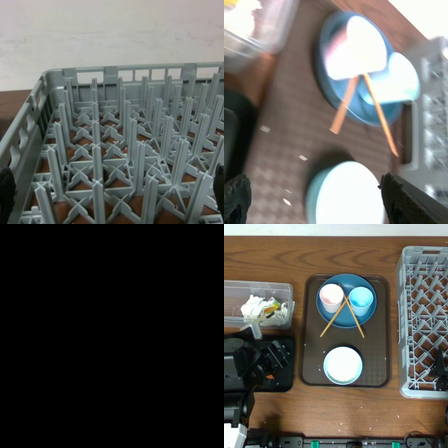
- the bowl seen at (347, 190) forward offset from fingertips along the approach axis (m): 0.155
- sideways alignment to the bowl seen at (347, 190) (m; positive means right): 0.051
